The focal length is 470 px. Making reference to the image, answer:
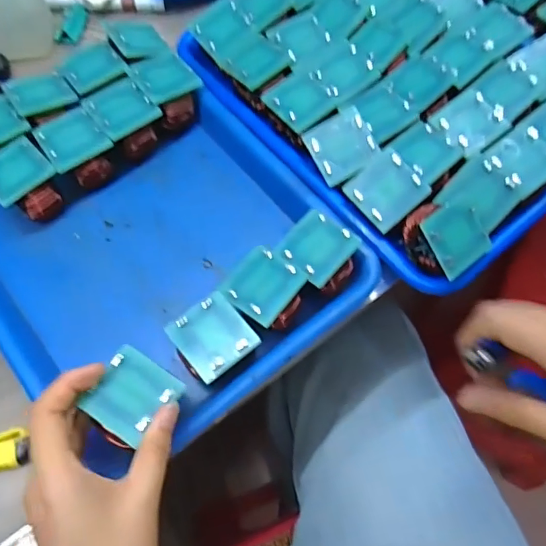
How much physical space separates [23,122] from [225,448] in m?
0.838

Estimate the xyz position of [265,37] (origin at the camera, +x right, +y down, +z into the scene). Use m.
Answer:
(-0.007, -0.201, 0.418)

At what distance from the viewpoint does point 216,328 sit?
307mm

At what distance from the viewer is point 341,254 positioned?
32.9 centimetres

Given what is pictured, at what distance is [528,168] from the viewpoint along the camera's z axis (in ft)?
1.158

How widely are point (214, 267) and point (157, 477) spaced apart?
173mm

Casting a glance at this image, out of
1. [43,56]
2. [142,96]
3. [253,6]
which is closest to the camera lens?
[142,96]

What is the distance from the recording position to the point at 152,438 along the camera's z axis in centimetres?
25.1

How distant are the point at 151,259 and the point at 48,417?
16.9 centimetres

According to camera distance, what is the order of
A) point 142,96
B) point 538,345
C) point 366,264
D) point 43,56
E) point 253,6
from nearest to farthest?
point 538,345, point 366,264, point 142,96, point 253,6, point 43,56

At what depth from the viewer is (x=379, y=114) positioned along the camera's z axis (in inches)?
14.98

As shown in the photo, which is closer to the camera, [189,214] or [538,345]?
[538,345]

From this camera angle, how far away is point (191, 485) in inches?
41.03

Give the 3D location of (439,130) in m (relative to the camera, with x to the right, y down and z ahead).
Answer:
(0.127, -0.108, 0.369)

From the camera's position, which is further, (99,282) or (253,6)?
(253,6)

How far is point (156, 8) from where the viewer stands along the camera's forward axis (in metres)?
0.497

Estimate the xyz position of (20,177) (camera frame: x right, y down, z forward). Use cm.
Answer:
(-19.2, -7.1, 36.1)

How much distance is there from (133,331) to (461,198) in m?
0.258

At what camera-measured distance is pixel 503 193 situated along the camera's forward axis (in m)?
0.342

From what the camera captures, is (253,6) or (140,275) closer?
(140,275)

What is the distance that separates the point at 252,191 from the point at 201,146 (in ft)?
0.225

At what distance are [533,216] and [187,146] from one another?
11.44 inches

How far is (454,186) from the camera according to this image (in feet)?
1.139
